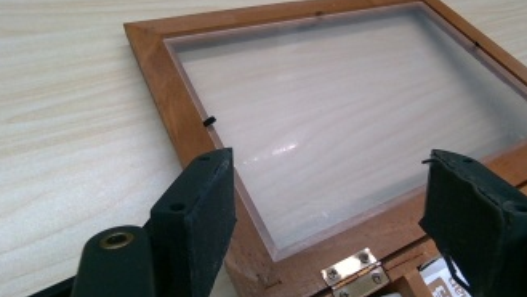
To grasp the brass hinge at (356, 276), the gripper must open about 0.6 inches.
